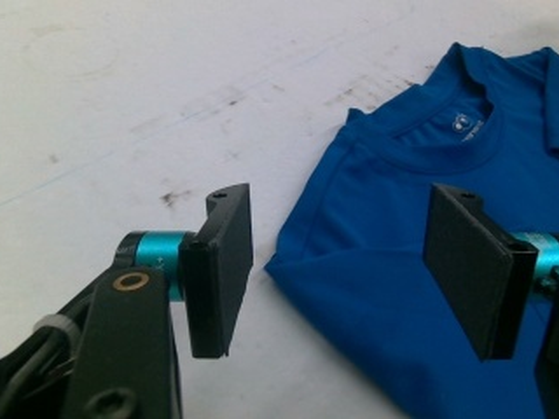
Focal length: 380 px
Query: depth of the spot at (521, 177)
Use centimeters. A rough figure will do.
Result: Around 21 centimeters
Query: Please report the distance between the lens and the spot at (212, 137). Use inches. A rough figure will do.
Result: Around 8 inches
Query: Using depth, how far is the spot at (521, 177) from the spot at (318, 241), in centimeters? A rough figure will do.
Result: Around 13 centimeters
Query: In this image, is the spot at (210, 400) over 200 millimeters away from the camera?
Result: No
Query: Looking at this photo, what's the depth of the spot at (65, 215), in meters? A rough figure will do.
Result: Around 0.17 meters
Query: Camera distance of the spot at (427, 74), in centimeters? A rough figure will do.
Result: Around 27 centimeters
